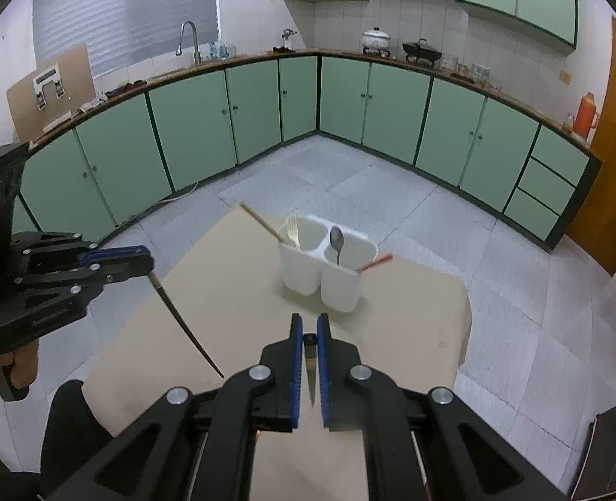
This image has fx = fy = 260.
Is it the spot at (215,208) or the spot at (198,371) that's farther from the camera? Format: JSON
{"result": "spot at (215,208)"}
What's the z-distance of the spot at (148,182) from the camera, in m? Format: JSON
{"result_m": 1.31}
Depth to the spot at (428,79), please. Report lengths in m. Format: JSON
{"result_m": 1.26}
